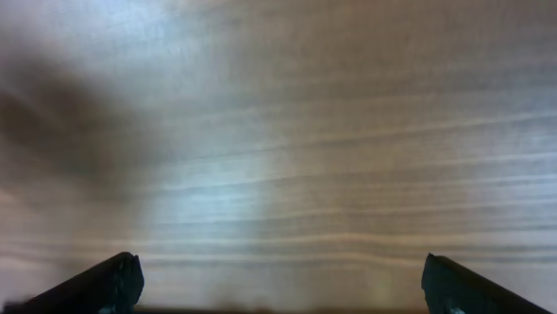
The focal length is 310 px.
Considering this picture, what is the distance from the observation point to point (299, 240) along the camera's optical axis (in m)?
0.315

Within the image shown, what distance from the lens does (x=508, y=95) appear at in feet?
0.692

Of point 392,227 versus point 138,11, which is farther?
point 392,227

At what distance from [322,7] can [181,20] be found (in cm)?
11.1

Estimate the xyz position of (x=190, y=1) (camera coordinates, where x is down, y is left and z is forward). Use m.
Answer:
(-0.119, 0.067, 0.233)

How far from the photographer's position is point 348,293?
33.4 cm

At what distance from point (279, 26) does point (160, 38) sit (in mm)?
102

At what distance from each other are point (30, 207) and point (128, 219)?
14.7cm

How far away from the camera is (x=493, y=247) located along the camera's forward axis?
0.876ft

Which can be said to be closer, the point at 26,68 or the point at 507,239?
the point at 507,239

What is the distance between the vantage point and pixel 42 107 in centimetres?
31.5

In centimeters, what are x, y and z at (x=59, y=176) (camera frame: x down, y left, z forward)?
(2.2, 25.4, 35.5)

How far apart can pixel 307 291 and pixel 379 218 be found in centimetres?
13.1

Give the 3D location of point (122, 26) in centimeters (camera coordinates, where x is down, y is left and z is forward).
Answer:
(-10.9, 13.0, 25.5)

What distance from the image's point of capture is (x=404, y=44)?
21.2cm

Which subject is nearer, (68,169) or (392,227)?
(392,227)

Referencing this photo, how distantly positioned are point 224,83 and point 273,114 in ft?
0.159

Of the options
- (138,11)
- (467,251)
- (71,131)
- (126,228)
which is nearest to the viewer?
(138,11)

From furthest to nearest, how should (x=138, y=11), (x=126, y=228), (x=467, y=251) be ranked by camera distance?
(x=126, y=228) > (x=467, y=251) > (x=138, y=11)

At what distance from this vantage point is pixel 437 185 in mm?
253

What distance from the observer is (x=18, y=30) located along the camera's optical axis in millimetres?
280

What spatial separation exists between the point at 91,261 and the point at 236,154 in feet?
0.961

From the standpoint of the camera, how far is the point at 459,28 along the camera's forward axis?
0.658ft
